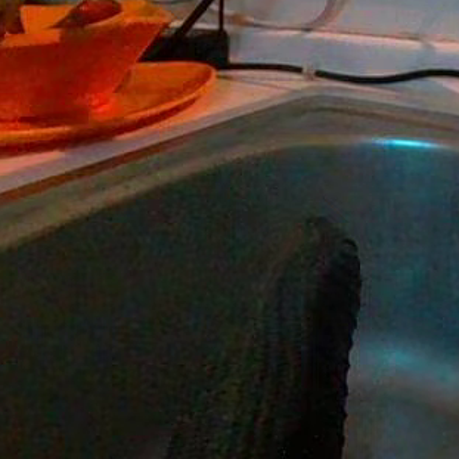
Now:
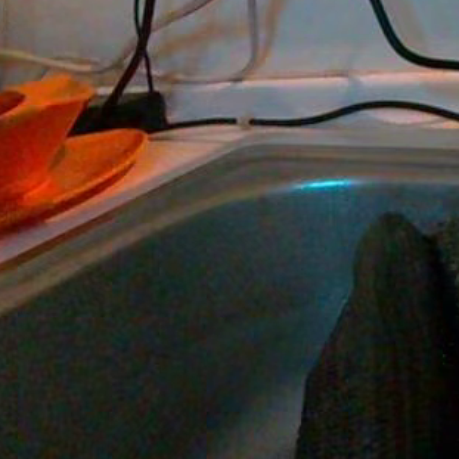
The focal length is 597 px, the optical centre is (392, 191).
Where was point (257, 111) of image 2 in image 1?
[324, 63]
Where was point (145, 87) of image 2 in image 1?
[214, 25]
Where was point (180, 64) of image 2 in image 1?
[251, 6]
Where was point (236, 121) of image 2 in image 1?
[302, 71]
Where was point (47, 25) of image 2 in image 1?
out of view
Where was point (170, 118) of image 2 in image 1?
[233, 59]
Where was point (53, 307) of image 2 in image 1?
[119, 221]
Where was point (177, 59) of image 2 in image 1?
[248, 1]
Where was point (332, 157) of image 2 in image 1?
[401, 117]
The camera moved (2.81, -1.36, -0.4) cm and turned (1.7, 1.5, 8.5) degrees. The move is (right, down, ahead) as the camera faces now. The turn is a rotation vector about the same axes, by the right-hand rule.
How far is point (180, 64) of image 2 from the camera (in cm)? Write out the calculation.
In image 1: (251, 6)
Lens distortion: small
With the camera's turn undone = (251, 6) rotated by (-1.7, -1.5, -8.5) degrees = (211, 48)
Disparity in x = 211 - 180 = 31 px
Pixels from centre = 211 - 392 = -181 px
Depth = (focal length * move right - pixels from centre * move ahead) / disparity = (597 * 2.81 - (-181) * (-0.4)) / 31 = (1677.57 - 72.4) / 31 = 1605.17 / 31 = 51.8 cm
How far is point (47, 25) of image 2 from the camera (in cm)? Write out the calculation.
In image 1: out of view, so can't triangulate
Depth by eye: about 57.2 cm
